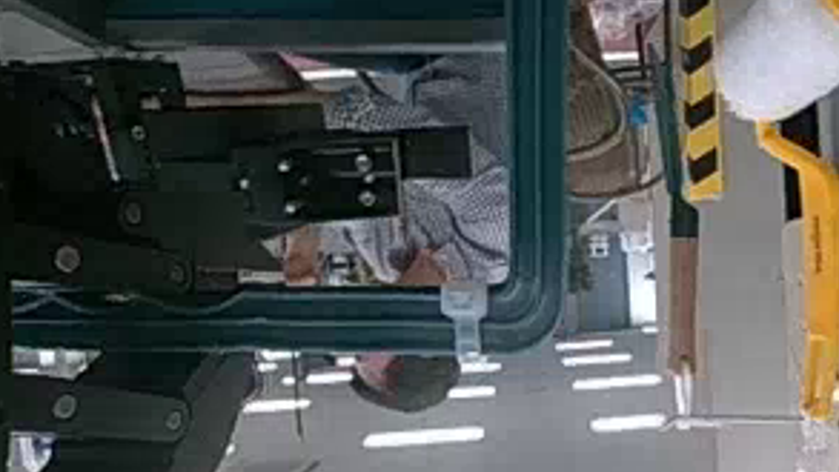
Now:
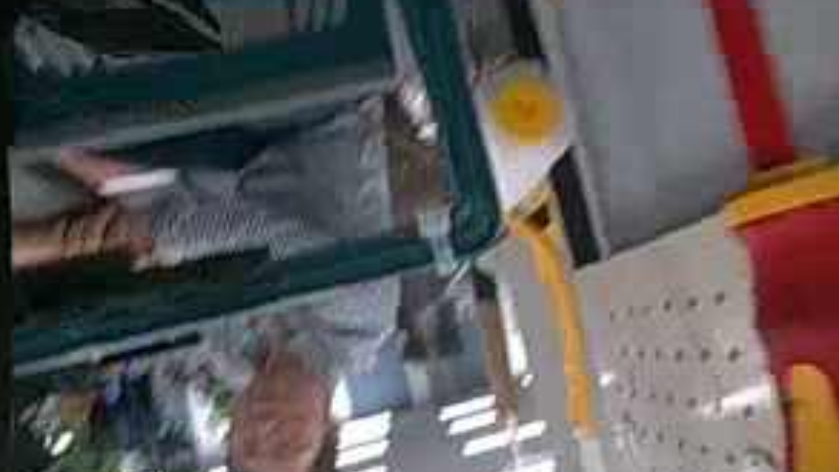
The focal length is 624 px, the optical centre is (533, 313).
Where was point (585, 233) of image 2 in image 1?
hidden
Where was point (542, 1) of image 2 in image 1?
out of view
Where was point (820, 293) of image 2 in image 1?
moved
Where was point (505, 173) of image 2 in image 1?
[804, 67]
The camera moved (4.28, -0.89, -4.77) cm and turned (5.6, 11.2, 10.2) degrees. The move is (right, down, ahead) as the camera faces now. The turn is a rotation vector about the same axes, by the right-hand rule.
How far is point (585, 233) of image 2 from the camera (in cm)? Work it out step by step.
Same point in image 1: hidden, so can't triangulate
Estimated depth ~ 50.2 cm
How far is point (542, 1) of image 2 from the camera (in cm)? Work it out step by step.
Same point in image 1: out of view, so can't triangulate
Estimated depth ~ 50.6 cm
